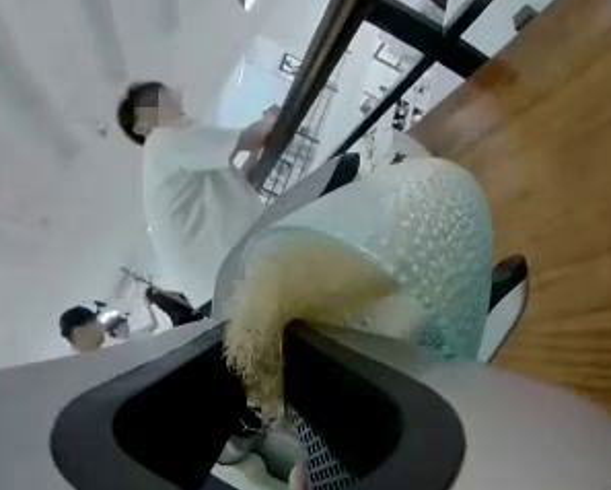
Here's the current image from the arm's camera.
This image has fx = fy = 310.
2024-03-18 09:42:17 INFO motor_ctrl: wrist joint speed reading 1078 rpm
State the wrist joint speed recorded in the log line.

The recorded wrist joint speed is 1078 rpm.

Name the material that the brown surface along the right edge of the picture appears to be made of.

Wood

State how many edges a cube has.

12 edges

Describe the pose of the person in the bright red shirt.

The standing person's shirt is white, not red, and they are reaching an arm out toward a dark rail.

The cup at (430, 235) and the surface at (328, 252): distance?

1.5 inches or so.

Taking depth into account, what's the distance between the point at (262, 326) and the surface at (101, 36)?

~168.5 inches

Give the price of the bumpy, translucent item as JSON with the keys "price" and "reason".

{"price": null, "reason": "The price can't be told from the photo."}

